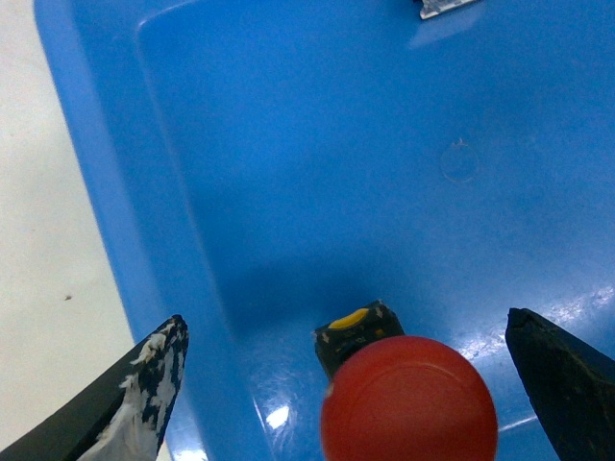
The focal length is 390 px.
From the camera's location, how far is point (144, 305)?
0.440ft

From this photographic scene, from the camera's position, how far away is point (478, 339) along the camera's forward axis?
154 mm

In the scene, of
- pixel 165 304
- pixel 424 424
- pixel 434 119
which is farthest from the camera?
pixel 434 119

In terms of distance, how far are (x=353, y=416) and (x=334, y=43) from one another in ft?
0.488

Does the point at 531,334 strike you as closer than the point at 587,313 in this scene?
Yes

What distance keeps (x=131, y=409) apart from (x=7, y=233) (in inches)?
5.46

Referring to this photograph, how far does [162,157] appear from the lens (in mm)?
153

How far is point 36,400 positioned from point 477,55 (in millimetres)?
235

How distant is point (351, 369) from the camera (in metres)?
0.081

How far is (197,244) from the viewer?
0.500 feet

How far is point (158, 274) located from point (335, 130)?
0.300ft

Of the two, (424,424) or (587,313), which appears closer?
(424,424)

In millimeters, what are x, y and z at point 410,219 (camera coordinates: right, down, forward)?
(39, -9, 160)

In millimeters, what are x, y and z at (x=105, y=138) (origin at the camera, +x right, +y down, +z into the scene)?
(-78, -37, 142)

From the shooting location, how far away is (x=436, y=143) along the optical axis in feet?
0.536

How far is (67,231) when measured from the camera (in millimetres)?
166

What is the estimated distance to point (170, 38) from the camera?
16.6 centimetres

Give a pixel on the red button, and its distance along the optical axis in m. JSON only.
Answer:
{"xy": [408, 398], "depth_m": 0.076}
